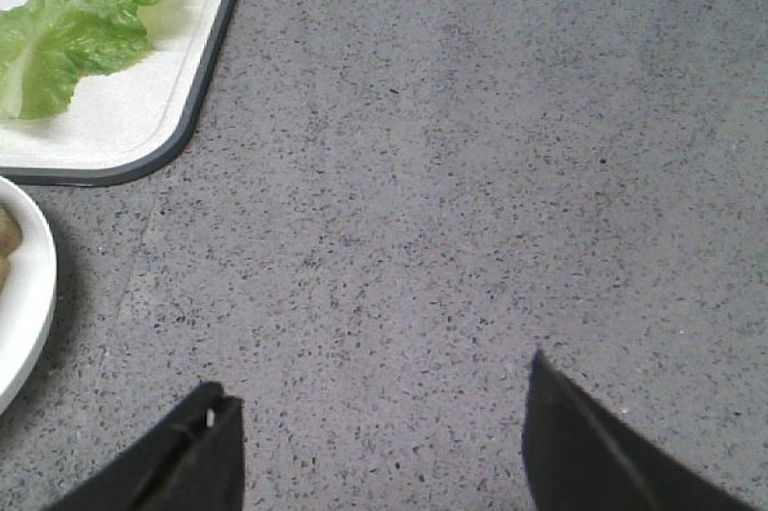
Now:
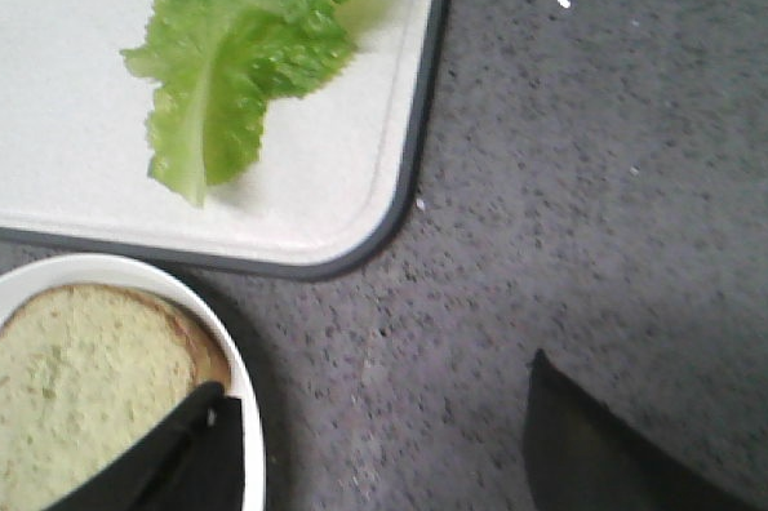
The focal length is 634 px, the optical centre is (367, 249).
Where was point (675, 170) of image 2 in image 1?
[370, 116]
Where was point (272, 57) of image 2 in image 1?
[86, 49]
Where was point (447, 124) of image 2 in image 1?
[220, 95]
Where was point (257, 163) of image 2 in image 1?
[66, 112]
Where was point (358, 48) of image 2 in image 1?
[155, 48]
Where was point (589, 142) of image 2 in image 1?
[317, 103]
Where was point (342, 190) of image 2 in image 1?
[136, 125]
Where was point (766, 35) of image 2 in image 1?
[423, 53]
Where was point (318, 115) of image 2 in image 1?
[121, 84]
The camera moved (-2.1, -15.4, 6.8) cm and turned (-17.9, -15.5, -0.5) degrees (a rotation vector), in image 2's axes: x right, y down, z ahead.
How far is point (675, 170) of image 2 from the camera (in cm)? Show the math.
In image 1: (370, 116)
Lens distortion: small
With the camera's turn undone = (370, 116) rotated by (17.9, 15.5, 0.5) degrees = (562, -125)
Parallax in y = -125 - 170 = -295 px
Pixels from centre = -125 - 249 = -374 px
Depth = (focal length * move down - pixels from centre * move ahead) / parallax = (634 * (-15.4) - (-374) * 6.8) / (-295) = (-9763.6 - (-2543.2)) / (-295) = -7220.4 / (-295) = 24.5 cm
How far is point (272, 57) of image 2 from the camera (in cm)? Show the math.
In image 1: (86, 49)
Lens distortion: small
With the camera's turn undone = (86, 49) rotated by (17.9, 15.5, 0.5) degrees = (249, -174)
Parallax in y = -174 - 57 = -231 px
Pixels from centre = -174 - 249 = -423 px
Depth = (focal length * move down - pixels from centre * move ahead) / parallax = (634 * (-15.4) - (-423) * 6.8) / (-231) = (-9763.6 - (-2876.4)) / (-231) = -6887.2 / (-231) = 29.8 cm
